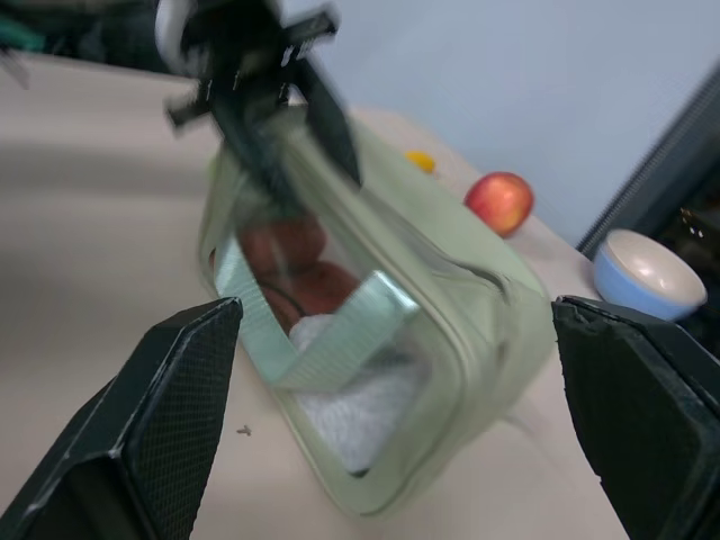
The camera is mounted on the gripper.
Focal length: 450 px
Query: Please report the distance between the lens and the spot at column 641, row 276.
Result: 57.5 cm
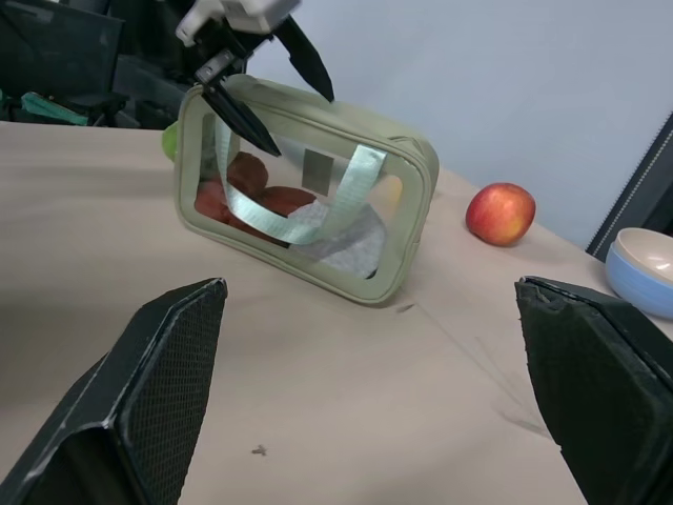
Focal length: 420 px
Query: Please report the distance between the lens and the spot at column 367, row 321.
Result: 37.6 cm
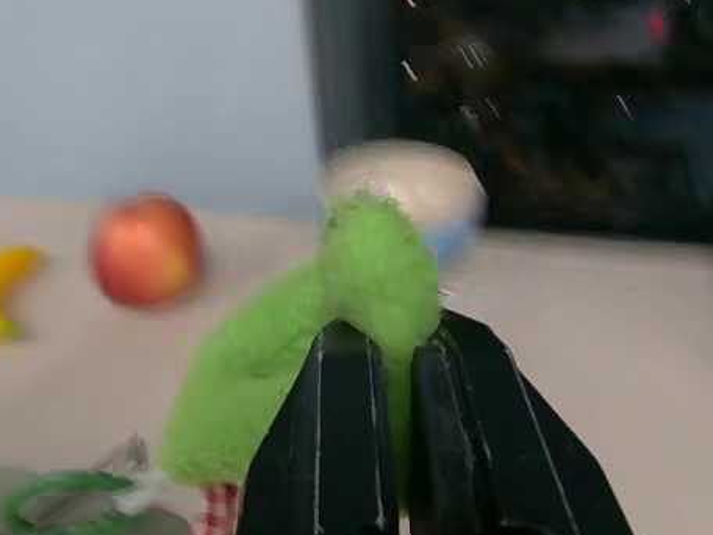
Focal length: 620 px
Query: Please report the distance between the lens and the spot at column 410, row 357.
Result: 7.9 cm
